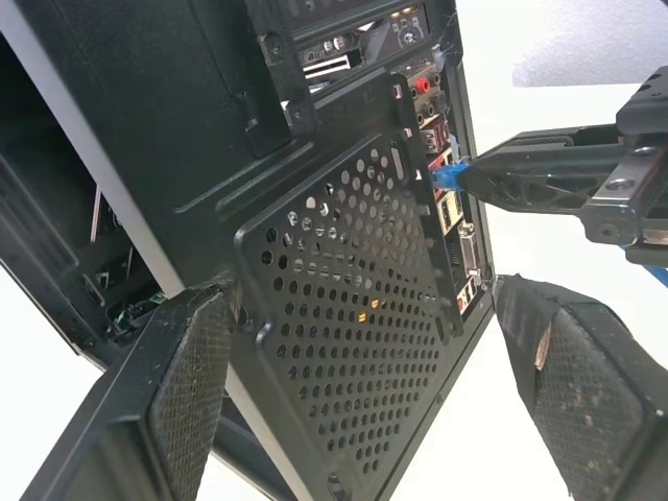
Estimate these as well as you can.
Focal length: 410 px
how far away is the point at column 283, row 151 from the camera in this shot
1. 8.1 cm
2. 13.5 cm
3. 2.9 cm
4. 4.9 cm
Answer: 2.
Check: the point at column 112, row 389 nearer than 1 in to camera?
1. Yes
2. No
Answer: 2.
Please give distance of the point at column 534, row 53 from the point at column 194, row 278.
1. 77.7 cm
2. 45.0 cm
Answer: 1.
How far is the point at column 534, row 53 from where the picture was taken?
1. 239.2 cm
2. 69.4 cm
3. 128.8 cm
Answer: 2.
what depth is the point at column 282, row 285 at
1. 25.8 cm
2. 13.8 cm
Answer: 2.
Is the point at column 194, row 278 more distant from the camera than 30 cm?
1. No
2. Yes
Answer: 1.
